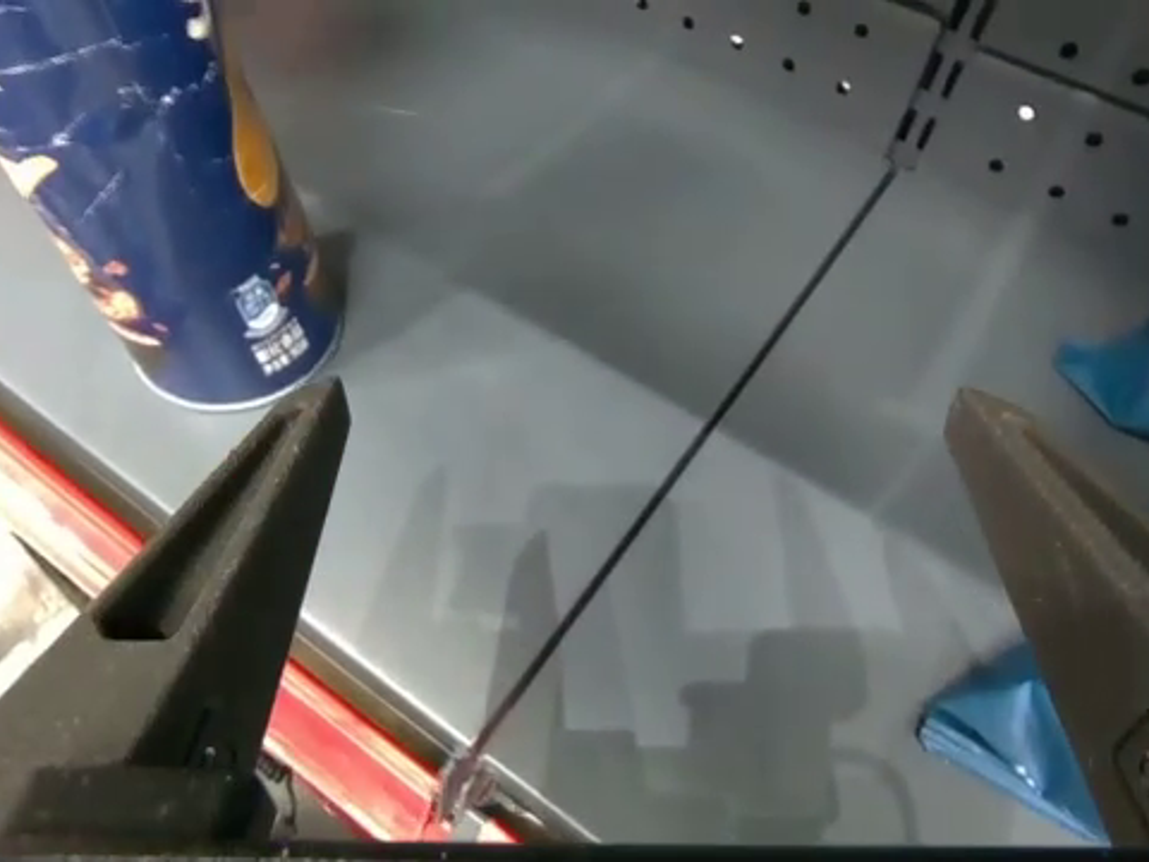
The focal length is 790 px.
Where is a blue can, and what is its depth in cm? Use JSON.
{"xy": [99, 82], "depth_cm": 16.1}
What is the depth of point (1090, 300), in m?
0.320
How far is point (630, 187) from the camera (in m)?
0.339
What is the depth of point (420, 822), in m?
0.211
